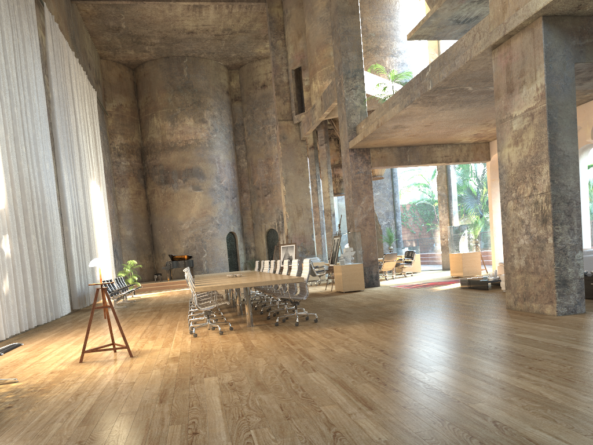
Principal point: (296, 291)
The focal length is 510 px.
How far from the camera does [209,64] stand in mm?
26431

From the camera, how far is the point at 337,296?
40.3ft

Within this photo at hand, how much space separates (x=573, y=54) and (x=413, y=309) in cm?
428

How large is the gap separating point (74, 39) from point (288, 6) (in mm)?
8205

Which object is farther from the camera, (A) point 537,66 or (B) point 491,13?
(B) point 491,13

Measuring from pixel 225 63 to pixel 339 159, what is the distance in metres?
9.69

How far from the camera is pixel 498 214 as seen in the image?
15.0 m

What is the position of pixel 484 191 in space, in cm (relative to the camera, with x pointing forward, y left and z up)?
(3500, -1292, 686)

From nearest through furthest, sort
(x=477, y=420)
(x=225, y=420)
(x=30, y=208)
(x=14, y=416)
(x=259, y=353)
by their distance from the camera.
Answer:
(x=477, y=420), (x=225, y=420), (x=14, y=416), (x=259, y=353), (x=30, y=208)

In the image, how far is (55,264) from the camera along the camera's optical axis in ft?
41.4

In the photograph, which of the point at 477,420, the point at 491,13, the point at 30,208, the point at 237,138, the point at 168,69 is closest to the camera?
the point at 477,420

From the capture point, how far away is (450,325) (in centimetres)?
670

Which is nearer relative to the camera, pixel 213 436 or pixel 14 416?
pixel 213 436

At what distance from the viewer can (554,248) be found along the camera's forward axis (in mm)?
6675

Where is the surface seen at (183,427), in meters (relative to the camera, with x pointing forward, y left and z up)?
(3.49, 0.77, -0.93)

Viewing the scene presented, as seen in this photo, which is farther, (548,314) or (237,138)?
(237,138)

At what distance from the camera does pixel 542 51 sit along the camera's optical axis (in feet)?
21.3

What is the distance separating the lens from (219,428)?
341cm

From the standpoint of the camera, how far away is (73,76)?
56.6 ft

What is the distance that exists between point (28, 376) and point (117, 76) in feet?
79.2

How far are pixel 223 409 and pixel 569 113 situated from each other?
5.89 m

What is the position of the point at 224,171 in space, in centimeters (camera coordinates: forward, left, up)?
(2711, 381, 640)

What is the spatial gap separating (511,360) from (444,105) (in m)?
7.29
